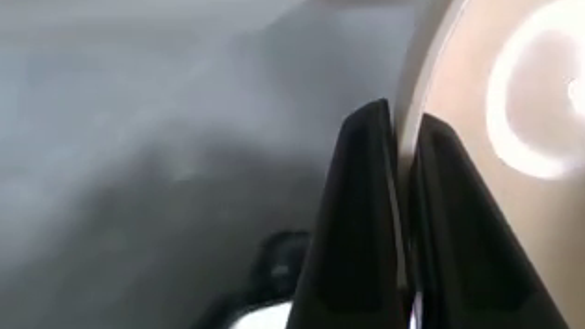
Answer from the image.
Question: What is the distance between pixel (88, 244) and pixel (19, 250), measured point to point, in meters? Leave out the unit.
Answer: 0.067

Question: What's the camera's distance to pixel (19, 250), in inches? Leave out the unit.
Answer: 26.1

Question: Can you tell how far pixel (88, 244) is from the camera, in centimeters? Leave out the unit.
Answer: 68.3

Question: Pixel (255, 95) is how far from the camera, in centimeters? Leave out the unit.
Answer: 71.7

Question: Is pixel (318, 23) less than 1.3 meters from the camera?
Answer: yes

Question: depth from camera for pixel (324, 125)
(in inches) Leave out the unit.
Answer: 29.4

